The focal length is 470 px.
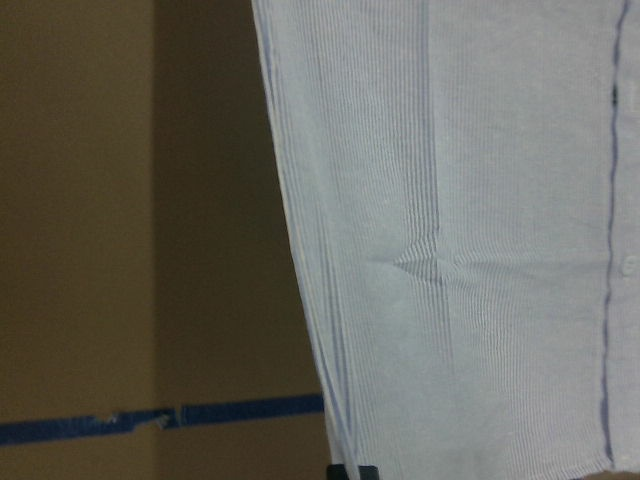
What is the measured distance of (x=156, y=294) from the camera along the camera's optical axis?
0.218m

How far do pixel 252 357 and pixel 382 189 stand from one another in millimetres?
107

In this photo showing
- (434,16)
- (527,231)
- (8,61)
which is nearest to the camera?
(8,61)

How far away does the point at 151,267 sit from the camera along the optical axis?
8.53 inches

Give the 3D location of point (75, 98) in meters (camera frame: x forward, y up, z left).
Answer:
(0.207, 0.065, 0.109)

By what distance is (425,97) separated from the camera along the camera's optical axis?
0.245 meters

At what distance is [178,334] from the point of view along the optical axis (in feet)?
0.724

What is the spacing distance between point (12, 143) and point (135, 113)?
5.3 cm

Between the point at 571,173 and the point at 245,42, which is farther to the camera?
the point at 571,173

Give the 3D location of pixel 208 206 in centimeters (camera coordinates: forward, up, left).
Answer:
(22.3, 1.7, 5.4)

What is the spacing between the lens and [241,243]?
22.8 centimetres

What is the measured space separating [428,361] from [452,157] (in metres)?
0.110

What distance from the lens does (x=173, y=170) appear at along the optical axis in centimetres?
21.9

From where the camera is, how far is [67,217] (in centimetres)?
20.7

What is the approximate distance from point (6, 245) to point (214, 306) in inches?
3.65

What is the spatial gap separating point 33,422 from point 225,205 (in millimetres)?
127

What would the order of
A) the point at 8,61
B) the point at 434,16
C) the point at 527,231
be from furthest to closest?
the point at 527,231
the point at 434,16
the point at 8,61

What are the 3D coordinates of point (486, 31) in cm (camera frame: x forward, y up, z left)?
(25.8, 11.7, -9.2)

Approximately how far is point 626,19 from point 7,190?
0.357 m

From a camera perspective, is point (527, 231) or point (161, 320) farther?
point (527, 231)

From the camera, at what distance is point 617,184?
0.287 metres

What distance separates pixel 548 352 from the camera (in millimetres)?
270

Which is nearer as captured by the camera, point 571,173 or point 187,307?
point 187,307
